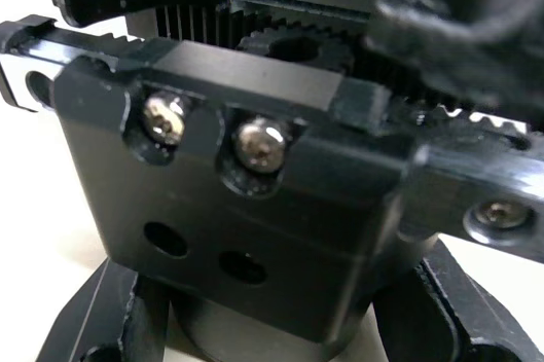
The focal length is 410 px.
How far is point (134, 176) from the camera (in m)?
0.05
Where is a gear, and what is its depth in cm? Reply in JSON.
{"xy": [310, 46], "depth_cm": 6.0}
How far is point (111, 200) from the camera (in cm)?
5.5
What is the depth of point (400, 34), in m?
0.05
